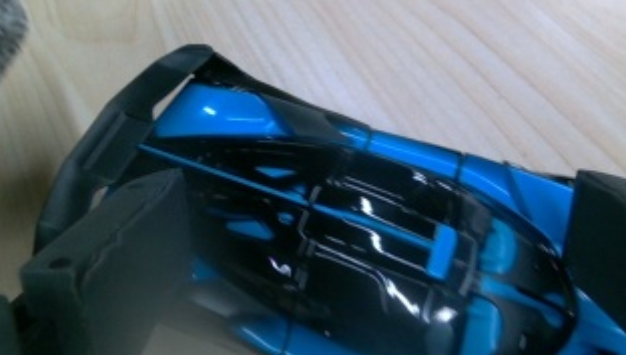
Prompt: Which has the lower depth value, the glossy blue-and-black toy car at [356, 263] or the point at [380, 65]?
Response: The glossy blue-and-black toy car at [356, 263], by the look of it.

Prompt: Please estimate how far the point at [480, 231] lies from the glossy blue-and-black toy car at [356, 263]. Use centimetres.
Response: It's about 3.0 cm.

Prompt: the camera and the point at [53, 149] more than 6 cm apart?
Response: yep

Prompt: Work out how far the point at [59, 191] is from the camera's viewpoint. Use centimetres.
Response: Its depth is about 10.0 cm.

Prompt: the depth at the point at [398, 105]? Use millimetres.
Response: Roughly 144 mm from the viewpoint.

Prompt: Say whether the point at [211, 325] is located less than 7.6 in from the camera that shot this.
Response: yep

